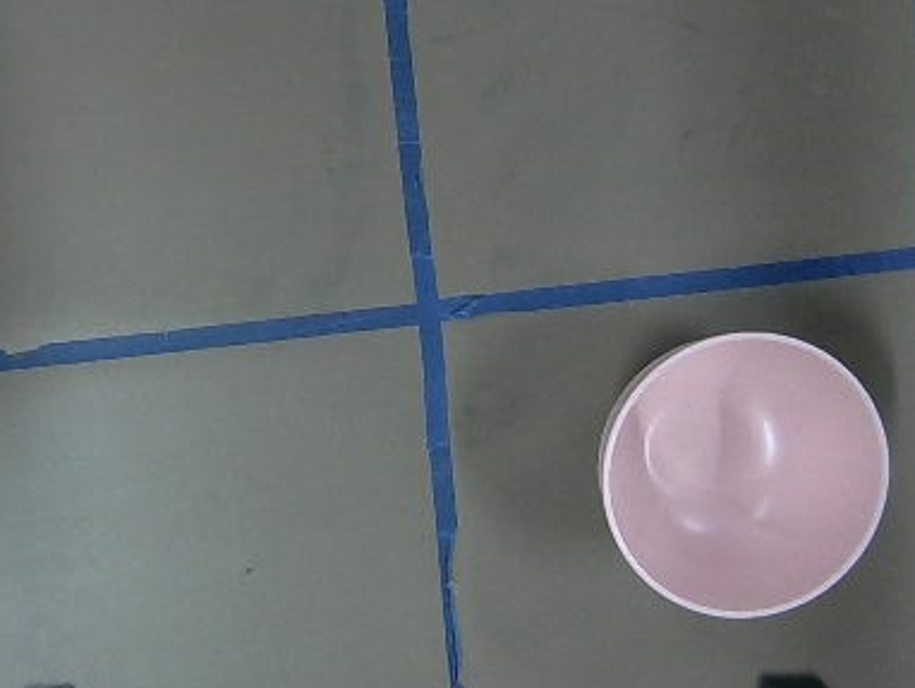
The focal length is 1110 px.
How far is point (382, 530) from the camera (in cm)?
51.1
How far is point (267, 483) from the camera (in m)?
0.507
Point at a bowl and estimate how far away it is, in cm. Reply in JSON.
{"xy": [746, 444], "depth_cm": 51.0}
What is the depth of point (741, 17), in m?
0.498
